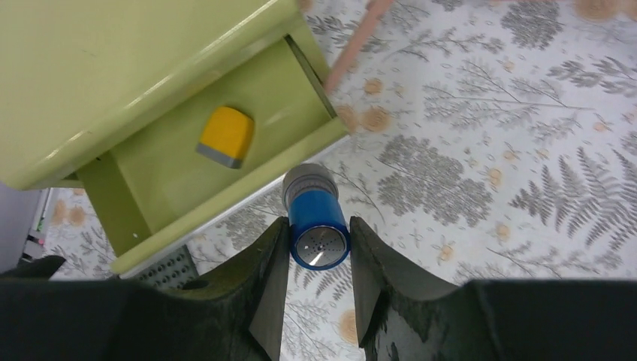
Query: is point (x=143, y=165) behind point (x=76, y=303) depth-wise
Return JSON.
Result: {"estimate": true}
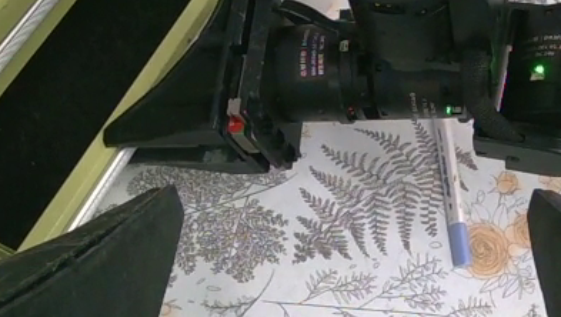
Query: is point (x=191, y=152) behind point (x=23, y=150) depth-wise
Return JSON.
Result: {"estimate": false}
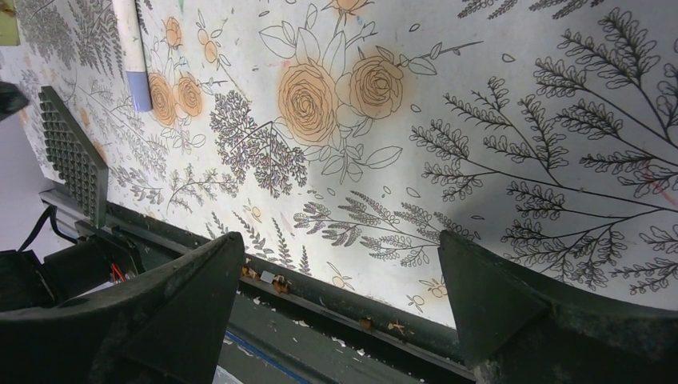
Query: is point (x=241, y=266) behind point (x=331, y=272) depth-wise
Return JSON.
Result: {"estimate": false}
